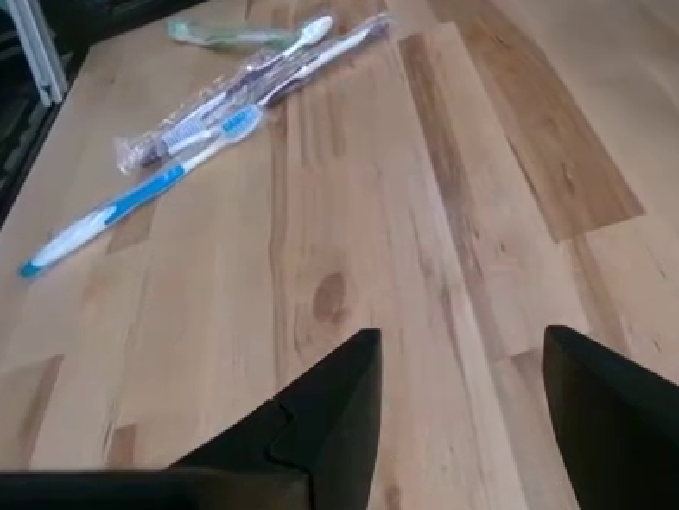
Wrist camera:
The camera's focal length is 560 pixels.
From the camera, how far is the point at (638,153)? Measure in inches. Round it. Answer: 10 in
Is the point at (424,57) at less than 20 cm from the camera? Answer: no
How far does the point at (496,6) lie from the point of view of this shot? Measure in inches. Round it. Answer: 15 in
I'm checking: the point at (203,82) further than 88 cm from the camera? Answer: no
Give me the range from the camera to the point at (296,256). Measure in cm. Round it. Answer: 30 cm
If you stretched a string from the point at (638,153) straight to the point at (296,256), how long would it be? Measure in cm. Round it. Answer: 18 cm
